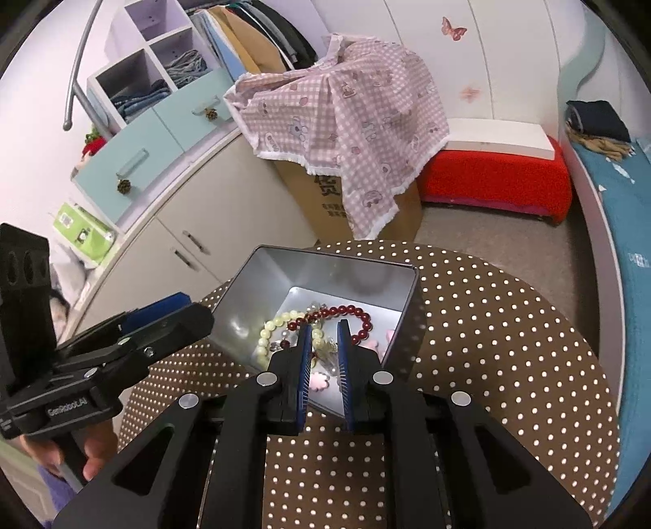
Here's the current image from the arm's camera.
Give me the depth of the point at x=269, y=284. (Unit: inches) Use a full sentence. Looking through the camera, the point at x=269, y=284 is about 9.4 in away.
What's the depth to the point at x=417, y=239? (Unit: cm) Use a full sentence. The distance from the camera to the point at x=417, y=239 is 117.0 cm.
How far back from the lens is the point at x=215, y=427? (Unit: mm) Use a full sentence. Seen from the camera, the point at x=215, y=427 lies at a depth of 65 mm.
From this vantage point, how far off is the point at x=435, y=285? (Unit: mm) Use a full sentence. The point at x=435, y=285 lies at roughly 201 mm from the camera.
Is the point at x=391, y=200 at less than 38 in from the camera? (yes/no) yes
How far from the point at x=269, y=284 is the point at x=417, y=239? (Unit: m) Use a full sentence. As the crow flies, the point at x=417, y=239 to the point at x=269, y=284 is 1.083 m.
